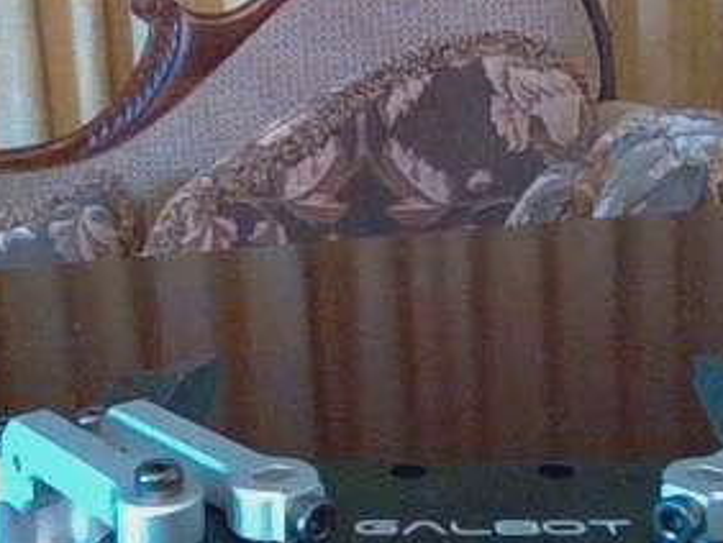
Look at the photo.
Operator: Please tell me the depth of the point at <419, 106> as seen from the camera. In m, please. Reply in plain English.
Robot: 1.51 metres from the camera.
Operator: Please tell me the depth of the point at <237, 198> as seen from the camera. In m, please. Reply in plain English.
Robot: 1.51 metres from the camera.
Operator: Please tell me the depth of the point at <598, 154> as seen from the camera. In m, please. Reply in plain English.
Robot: 1.49 metres from the camera.
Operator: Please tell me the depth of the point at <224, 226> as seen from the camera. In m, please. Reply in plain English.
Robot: 1.49 metres from the camera.
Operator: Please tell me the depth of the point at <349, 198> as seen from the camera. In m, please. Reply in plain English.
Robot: 1.52 metres from the camera.
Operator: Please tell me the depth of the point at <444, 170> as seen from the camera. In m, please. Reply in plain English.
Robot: 1.51 metres from the camera.
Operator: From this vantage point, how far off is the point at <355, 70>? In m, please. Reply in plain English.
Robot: Its depth is about 1.66 metres.
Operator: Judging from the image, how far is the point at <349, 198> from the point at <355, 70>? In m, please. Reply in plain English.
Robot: Just about 0.27 metres.
